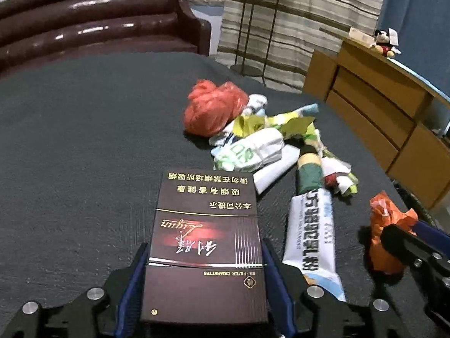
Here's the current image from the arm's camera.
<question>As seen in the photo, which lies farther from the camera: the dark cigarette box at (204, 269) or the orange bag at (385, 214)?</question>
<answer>orange bag</answer>
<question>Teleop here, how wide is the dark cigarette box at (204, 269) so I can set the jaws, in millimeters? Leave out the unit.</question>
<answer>49</answer>
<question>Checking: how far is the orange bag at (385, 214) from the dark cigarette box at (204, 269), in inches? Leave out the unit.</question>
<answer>4.9</answer>
